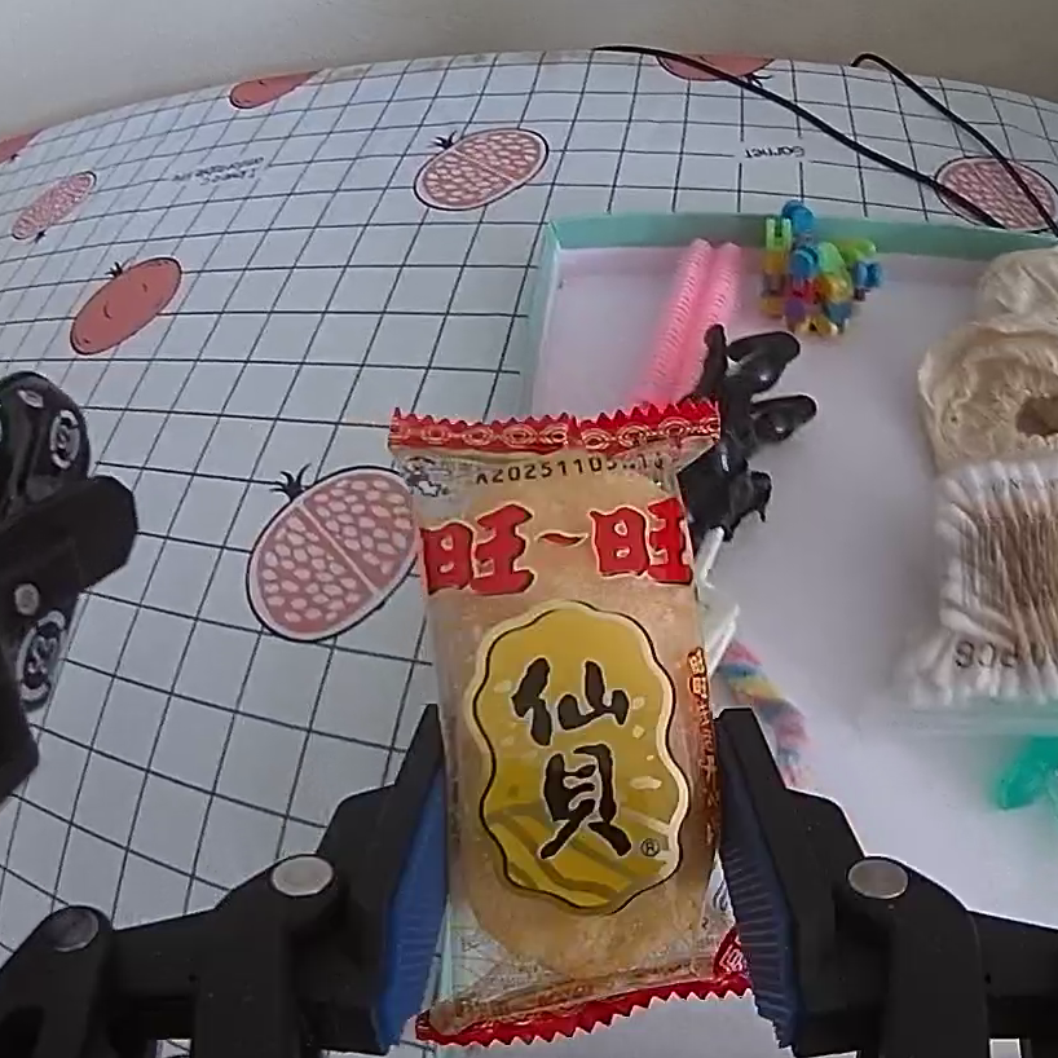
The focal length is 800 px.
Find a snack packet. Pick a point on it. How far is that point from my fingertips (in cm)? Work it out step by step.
Where the fingertips would meet: pixel (586, 738), depth ≈ 12.9 cm
Snack packet: pixel (554, 525), depth ≈ 11.7 cm
Ahead = object depth - fingertip depth = 11.7 - 12.9 = -1.2 cm
Right of the fingertips ≈ -0.5 cm
Down from the fingertips ≈ -3.6 cm
Distance = √(ahead² + right² + down²) = √((-1.2)² + (-0.5)² + (-3.6)²) = 3.8 cm
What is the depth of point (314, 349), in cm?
32.3
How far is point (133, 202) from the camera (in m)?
0.41
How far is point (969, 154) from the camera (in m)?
0.35
